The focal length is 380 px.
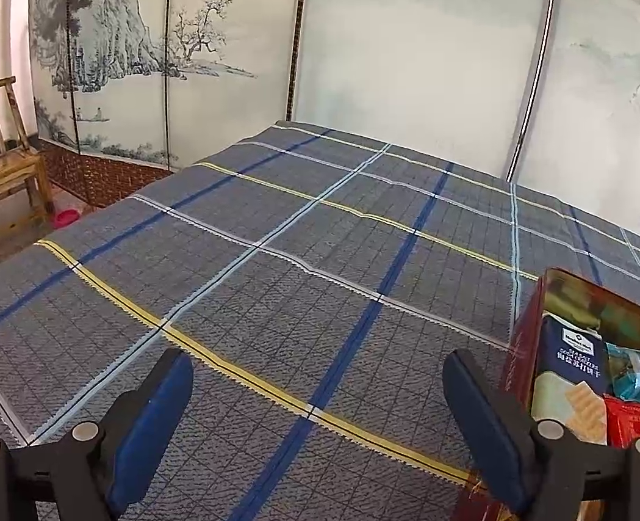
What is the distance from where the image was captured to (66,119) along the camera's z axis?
121.2 centimetres

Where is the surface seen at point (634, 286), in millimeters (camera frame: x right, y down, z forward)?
(364, 32, 322)

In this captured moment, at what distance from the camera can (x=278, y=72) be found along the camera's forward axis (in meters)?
0.775

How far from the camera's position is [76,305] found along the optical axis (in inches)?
8.40

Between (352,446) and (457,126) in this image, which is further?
(457,126)

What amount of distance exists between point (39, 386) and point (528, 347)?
26.7 centimetres

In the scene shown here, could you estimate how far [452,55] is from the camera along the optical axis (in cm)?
60.0

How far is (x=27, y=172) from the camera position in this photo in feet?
3.995

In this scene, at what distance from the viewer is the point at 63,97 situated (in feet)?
3.789

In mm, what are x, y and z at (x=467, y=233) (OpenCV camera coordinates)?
(150, -27, 362)

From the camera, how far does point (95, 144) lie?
1.221 meters

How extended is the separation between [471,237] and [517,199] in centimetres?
18.3

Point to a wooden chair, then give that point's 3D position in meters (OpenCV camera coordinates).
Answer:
[1, 162], at (-1.434, -0.433, 1.194)

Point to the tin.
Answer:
(523,351)

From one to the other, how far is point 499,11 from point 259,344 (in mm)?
686

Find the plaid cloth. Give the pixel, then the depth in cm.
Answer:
(260, 265), 27.4 cm

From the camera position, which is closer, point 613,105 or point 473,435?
point 473,435

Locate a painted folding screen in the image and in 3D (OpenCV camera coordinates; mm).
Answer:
(413, 21), at (178, -452, 595)

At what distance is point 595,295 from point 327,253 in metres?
0.214

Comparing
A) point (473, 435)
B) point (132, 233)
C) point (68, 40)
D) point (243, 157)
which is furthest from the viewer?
point (68, 40)

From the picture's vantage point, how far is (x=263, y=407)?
17.8cm
